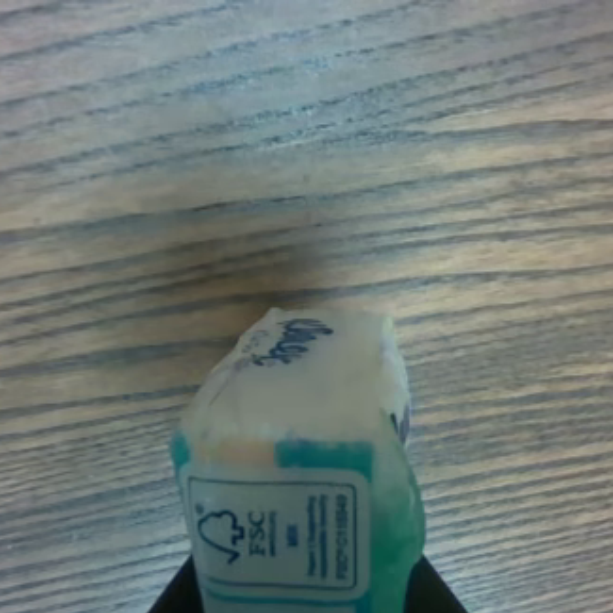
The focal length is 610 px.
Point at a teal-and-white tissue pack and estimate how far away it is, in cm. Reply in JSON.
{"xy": [298, 487], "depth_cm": 6.1}
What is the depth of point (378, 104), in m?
0.143
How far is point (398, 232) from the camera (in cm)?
14.9
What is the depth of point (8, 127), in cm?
13.3
